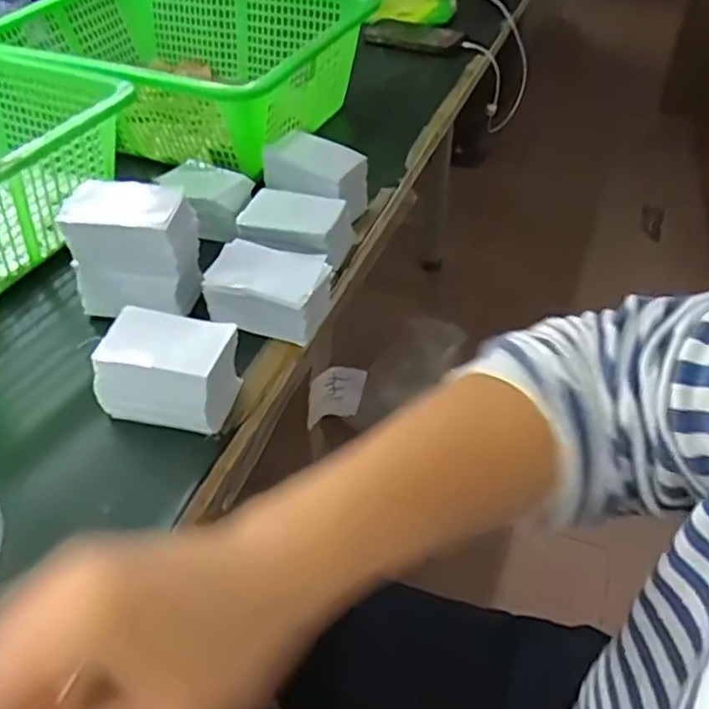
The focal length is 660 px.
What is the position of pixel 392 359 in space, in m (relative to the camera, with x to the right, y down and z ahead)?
(0.083, 0.010, 1.452)

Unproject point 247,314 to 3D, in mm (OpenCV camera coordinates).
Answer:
(-86, -32, 535)

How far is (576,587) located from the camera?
58.1cm

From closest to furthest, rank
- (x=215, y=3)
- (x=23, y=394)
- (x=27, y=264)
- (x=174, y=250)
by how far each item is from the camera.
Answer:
(x=174, y=250) → (x=27, y=264) → (x=23, y=394) → (x=215, y=3)

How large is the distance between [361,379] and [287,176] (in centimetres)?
20.9

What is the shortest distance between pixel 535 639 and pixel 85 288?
50.1cm

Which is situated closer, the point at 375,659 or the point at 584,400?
the point at 584,400

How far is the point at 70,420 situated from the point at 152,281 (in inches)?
8.96

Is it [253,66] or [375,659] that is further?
[253,66]

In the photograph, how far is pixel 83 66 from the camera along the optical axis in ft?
2.073

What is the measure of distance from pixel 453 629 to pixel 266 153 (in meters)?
0.487

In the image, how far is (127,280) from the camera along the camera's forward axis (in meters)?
0.533

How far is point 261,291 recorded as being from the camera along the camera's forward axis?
0.509 m

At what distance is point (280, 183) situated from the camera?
64.7 cm

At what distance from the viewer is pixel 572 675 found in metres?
0.591

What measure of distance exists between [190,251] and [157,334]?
106 millimetres

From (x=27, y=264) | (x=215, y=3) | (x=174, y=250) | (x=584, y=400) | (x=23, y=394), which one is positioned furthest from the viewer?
(x=215, y=3)

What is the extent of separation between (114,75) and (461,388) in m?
0.485

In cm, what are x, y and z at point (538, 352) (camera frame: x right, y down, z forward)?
(9.3, -0.1, 33.7)

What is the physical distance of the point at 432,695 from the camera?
0.616 metres

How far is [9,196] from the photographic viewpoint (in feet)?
1.767

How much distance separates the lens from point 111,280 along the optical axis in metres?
0.537
